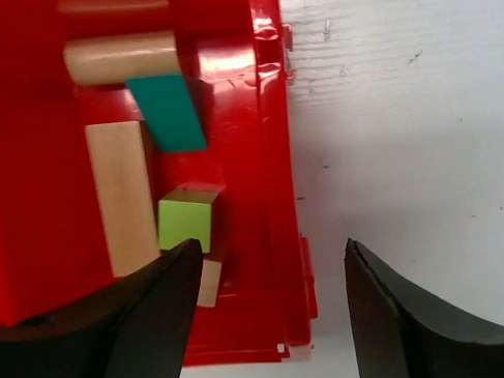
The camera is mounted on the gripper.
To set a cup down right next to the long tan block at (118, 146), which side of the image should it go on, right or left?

left

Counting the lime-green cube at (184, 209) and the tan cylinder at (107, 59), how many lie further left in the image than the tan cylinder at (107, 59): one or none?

none

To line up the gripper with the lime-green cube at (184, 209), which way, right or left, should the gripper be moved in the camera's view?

left

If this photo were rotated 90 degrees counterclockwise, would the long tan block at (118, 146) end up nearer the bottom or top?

bottom

